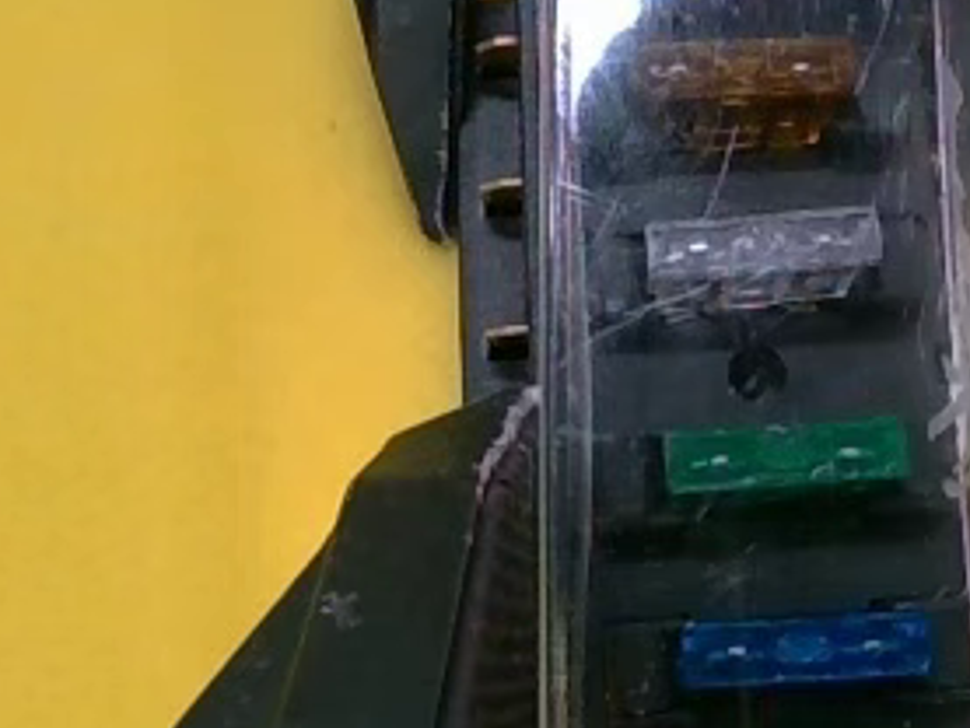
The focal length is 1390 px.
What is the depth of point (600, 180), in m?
0.11
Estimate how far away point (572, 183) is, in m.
0.11
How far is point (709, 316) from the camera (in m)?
0.11
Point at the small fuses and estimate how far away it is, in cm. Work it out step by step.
Pixel: (786, 456)
Edge pixels: (662, 468), (907, 451)
Size in pixels = sqrt((907 - 662)^2 + (468 - 451)^2) = 246 px
Real size ≈ 1.8 cm
Distance = focal length * real size / size in pixels = 1390 * 1.8 / 246 = 10.2 cm
